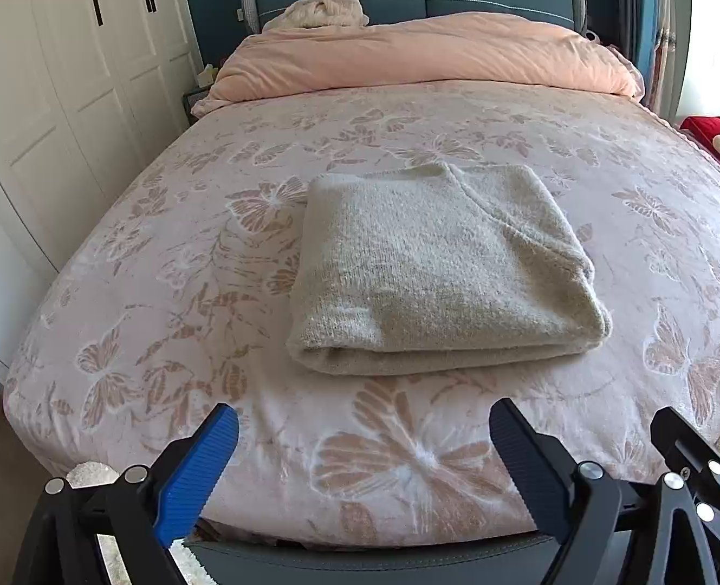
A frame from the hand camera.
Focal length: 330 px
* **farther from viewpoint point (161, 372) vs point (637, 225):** point (637, 225)
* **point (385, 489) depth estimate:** 0.20 meters
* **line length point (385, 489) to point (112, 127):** 1.65 meters
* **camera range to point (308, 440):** 0.23 meters
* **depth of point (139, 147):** 1.26 meters
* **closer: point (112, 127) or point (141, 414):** point (141, 414)
